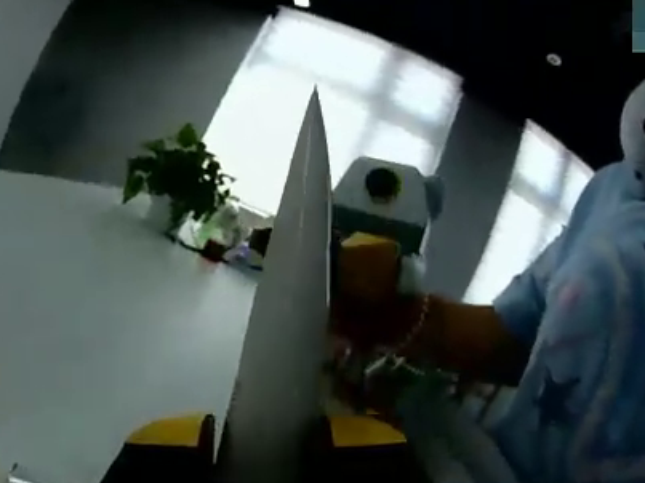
From the lens, the surface at x=482, y=205 is about 2.6 m away.
Checking the thin white sheet at x=288, y=325 against the surface at x=474, y=109, the one with less depth is the thin white sheet at x=288, y=325.
The depth at the surface at x=384, y=75 is 2.6 m.
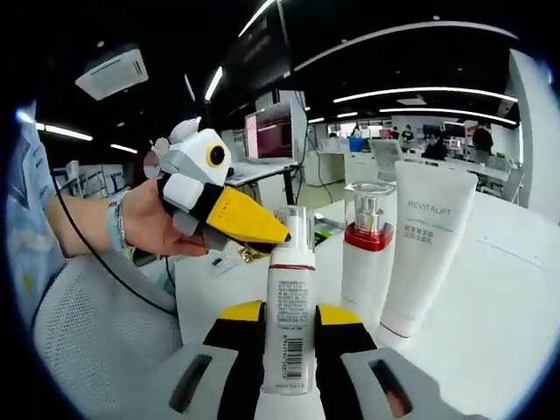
From the lens, the white REVITALIFT tube at x=429, y=246 is about 0.1 m away.
Checking the white pump bottle at x=289, y=306 against the surface at x=389, y=171, the one with less depth is the white pump bottle at x=289, y=306.
The depth at the surface at x=157, y=290 is 0.2 m.
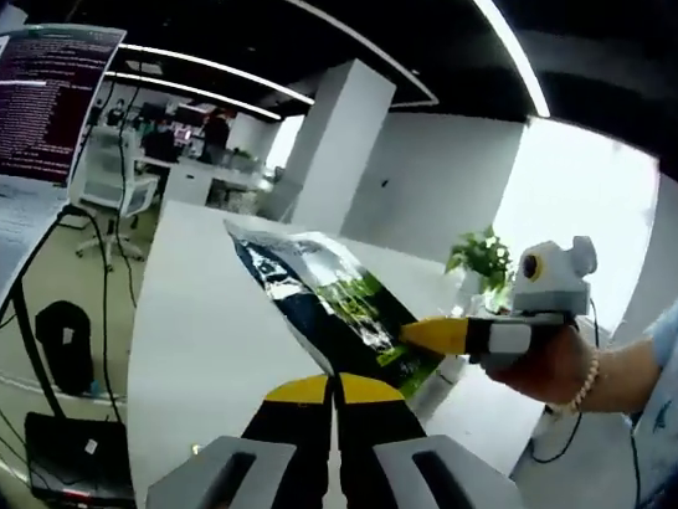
From the lens, the white table at x=184, y=330 is about 0.3 m away.
Checking the surface at x=335, y=385 against the potted plant at x=483, y=262, the one with less depth is the surface at x=335, y=385.
The depth at the surface at x=497, y=238 is 1.2 m.
